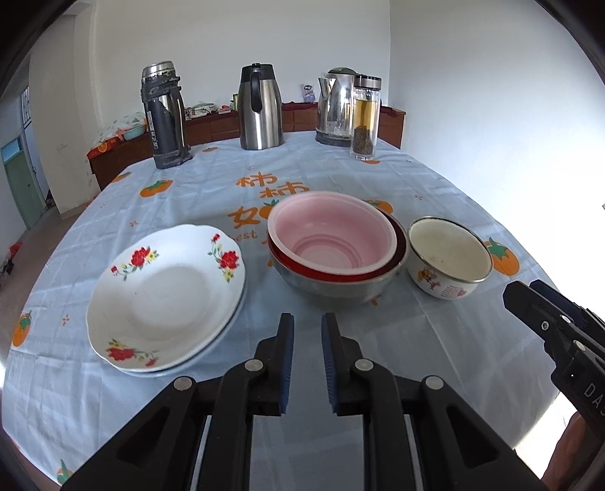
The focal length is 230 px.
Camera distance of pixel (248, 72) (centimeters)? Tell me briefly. Pixel (248, 72) is at a depth of 45.3 cm.
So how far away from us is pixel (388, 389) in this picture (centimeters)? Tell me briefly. Pixel (388, 389) is at a depth of 6.4 cm.
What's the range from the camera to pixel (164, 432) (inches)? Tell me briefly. From the viewpoint of this photo, pixel (164, 432) is 1.7 in away.
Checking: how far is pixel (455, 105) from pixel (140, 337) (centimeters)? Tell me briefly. The distance separating pixel (455, 105) and pixel (140, 337) is roughly 225.1 cm.
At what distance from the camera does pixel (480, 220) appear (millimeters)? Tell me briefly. The depth of pixel (480, 220) is 336 mm.
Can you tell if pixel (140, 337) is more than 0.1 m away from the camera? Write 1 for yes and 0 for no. 1
